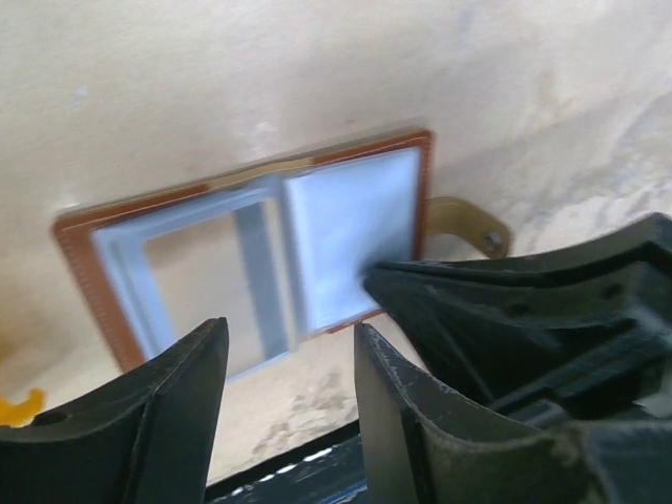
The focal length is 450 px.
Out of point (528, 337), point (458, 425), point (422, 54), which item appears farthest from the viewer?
point (422, 54)

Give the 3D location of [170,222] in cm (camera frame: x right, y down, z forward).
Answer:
(-6.6, -1.2, 17.7)

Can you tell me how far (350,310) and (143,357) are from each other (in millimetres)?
105

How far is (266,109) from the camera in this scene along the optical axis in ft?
0.562

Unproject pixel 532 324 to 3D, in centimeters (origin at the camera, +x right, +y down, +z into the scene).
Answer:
(6.8, 2.5, 16.0)

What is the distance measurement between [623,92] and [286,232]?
202mm

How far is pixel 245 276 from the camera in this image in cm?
20.7

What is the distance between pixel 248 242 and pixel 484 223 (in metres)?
0.116

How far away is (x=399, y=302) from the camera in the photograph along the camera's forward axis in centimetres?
21.4

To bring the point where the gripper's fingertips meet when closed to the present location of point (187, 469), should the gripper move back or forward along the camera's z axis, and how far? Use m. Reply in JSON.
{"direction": "back", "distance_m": 0.050}

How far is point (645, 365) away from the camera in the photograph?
140 mm

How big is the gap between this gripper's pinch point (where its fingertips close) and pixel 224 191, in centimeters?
6.7

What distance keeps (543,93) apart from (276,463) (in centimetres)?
26.8

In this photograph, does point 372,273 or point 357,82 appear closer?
point 357,82

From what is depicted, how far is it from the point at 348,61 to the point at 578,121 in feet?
0.476

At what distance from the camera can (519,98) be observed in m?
0.222

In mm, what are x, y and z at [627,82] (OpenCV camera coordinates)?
(157, -91, 250)

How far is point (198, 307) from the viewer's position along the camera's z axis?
20.4 centimetres

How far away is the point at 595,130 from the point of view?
0.259 meters

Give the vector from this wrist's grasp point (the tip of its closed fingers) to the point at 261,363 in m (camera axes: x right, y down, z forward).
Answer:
(-0.025, 0.035, 0.094)

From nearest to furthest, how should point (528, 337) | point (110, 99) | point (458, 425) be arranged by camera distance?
point (458, 425)
point (110, 99)
point (528, 337)

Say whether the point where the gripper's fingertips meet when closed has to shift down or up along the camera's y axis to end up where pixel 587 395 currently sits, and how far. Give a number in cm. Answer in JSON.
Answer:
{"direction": "down", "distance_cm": 2.5}

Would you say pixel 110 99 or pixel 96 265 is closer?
pixel 110 99

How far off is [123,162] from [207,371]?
88mm

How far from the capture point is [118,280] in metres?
0.180

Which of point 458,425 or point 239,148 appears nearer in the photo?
point 458,425

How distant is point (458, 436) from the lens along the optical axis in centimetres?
6.2
